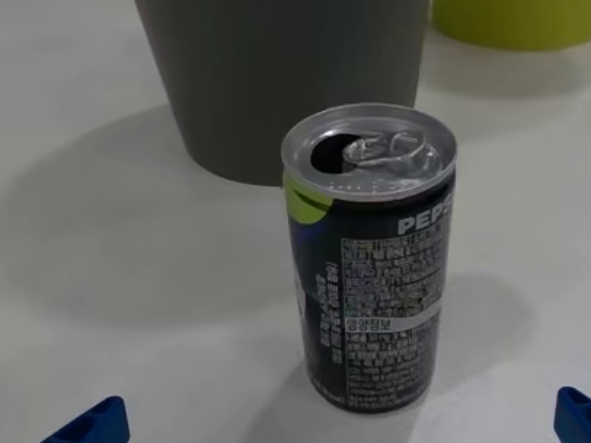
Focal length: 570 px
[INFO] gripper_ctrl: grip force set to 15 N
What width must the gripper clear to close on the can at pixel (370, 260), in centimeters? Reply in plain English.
I'd put it at 4.9 cm.
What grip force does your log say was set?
The log says the grip force was set to 15 N.
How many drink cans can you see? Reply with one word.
One
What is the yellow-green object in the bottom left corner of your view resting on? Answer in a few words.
It's at the top right, on a pale surface.
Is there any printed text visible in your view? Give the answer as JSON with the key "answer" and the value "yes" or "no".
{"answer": "yes"}
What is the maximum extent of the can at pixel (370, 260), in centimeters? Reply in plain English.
11.3 cm, roughly.
